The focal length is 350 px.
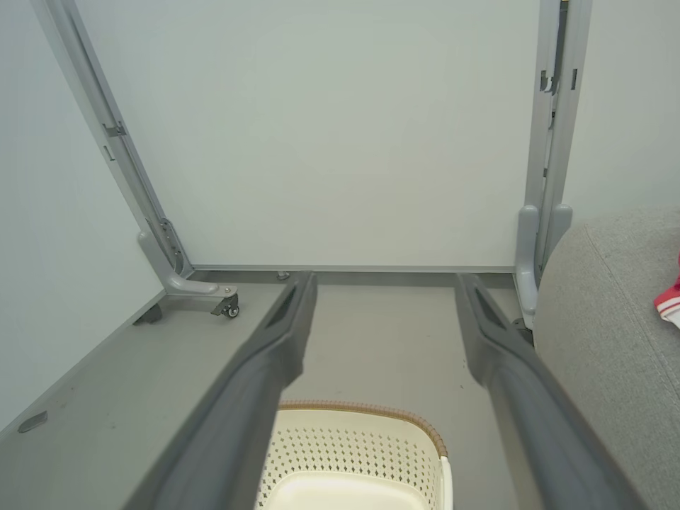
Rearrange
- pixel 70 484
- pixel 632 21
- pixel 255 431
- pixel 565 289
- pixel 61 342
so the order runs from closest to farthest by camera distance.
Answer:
pixel 255 431 → pixel 565 289 → pixel 632 21 → pixel 70 484 → pixel 61 342

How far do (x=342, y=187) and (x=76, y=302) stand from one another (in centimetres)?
62.5

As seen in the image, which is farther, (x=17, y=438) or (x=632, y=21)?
(x=17, y=438)

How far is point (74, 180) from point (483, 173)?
2.848 ft

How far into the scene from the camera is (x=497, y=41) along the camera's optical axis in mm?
594

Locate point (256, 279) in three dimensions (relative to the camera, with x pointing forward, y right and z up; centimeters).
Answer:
(111.4, -26.1, -7.7)

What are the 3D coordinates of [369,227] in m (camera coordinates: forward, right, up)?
(0.862, 0.073, 0.069)

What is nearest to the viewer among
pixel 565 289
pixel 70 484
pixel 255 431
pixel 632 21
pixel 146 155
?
pixel 255 431

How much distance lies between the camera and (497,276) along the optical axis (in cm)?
86.9

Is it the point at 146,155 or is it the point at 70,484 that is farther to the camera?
the point at 146,155

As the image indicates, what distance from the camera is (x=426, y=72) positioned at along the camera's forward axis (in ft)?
2.148

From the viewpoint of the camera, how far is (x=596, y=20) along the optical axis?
1.749ft

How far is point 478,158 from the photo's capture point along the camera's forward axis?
0.703 meters

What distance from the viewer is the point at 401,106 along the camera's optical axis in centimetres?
69.8

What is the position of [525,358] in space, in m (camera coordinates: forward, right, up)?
(0.075, 0.042, -0.024)

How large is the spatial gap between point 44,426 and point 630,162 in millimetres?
1325

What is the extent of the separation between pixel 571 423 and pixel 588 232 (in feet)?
1.543

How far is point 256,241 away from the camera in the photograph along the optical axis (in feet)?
3.241

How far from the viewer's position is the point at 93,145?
0.807m

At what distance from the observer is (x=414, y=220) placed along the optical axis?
32.21 inches

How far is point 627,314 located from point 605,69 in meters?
0.504

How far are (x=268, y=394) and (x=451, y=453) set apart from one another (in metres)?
0.579
